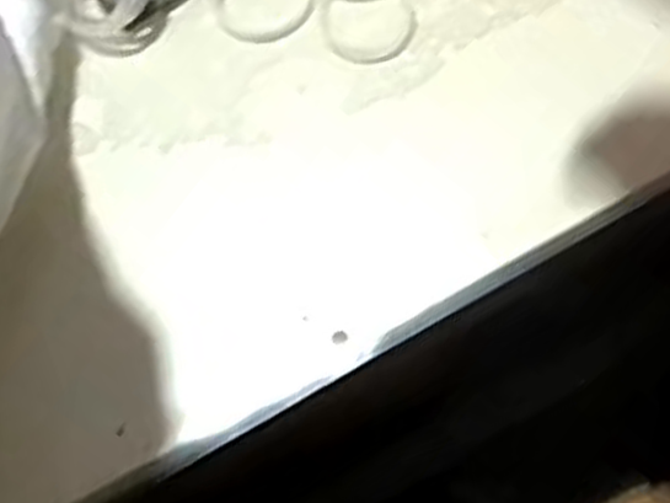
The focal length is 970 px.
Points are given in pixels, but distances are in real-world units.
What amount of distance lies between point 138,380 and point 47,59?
0.199 meters

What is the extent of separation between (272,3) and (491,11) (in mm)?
136

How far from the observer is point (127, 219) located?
0.564m

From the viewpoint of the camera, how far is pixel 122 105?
59.0 centimetres

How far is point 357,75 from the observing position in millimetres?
577

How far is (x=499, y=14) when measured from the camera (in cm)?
57.3

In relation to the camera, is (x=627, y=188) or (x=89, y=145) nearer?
(x=627, y=188)

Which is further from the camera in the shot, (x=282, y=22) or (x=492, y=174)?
(x=282, y=22)

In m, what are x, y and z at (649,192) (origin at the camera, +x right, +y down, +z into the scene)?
(0.179, -0.034, 0.532)

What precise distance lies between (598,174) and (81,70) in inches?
12.40

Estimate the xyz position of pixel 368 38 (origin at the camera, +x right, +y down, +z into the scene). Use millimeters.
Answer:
(21, -130, 585)

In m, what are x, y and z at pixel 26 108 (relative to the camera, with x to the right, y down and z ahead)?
(-0.166, -0.078, 0.544)

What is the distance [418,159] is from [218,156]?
0.117m

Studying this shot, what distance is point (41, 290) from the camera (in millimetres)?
555

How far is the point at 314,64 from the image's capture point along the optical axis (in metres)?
0.584

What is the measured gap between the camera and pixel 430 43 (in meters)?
0.579

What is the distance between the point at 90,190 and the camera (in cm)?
57.3

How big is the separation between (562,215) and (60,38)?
31.8 centimetres

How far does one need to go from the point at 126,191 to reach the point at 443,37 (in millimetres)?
208

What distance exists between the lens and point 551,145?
0.535 metres
